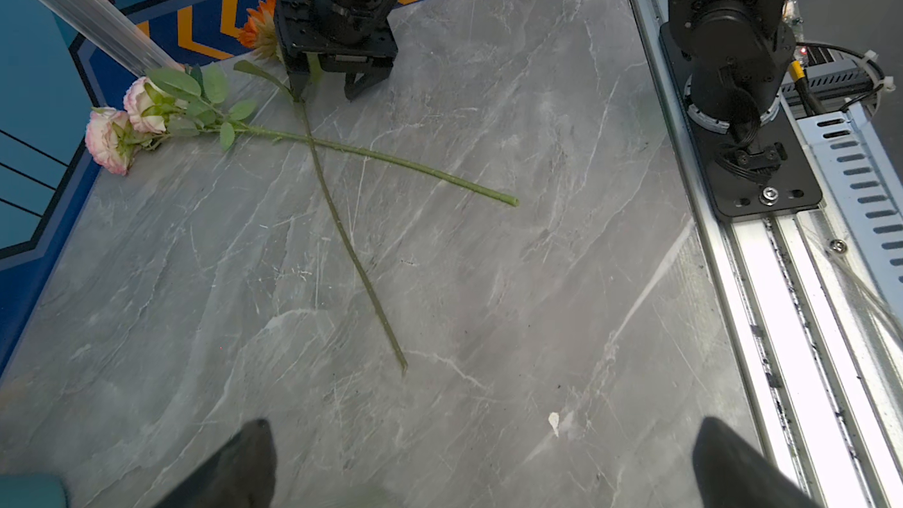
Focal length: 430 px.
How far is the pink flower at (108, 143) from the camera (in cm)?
50.3
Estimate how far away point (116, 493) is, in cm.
36.1
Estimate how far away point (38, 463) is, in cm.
39.7
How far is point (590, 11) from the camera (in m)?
0.47
